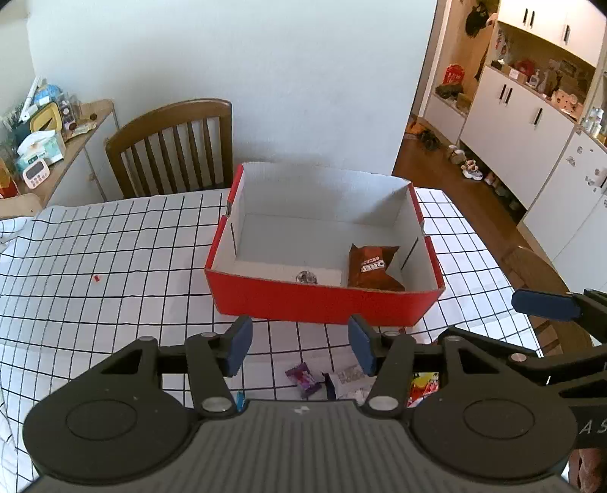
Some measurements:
1. What's the camera depth reading for the point at (535, 236)?
1.533 meters
2. Find the checked tablecloth and give the pixel.
(114, 258)
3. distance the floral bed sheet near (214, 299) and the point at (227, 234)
floral bed sheet not visible
